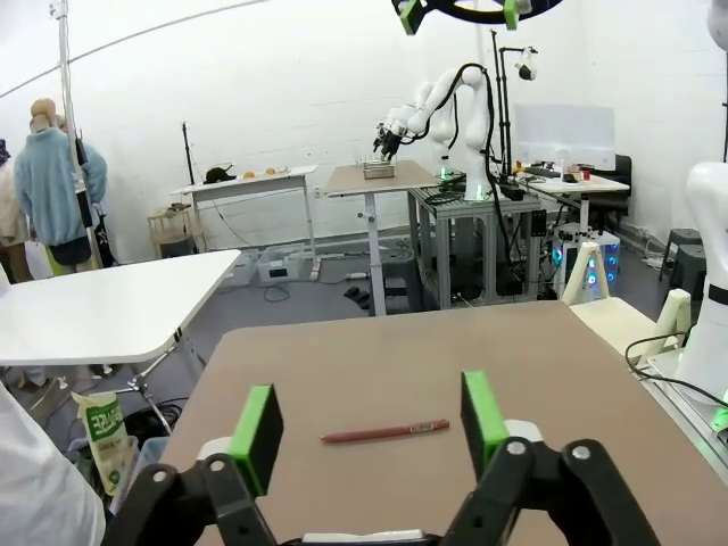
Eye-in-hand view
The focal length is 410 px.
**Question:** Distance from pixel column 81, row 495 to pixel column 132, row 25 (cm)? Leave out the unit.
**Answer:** 446.4

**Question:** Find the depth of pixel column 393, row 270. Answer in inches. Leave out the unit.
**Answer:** 94.4

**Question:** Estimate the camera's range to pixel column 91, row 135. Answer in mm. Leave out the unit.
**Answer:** 3505

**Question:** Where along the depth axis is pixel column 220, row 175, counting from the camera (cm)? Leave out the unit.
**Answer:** 303.5

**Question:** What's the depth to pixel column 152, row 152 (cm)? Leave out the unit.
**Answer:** 363.4

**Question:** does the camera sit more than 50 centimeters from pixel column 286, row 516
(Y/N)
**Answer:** N.

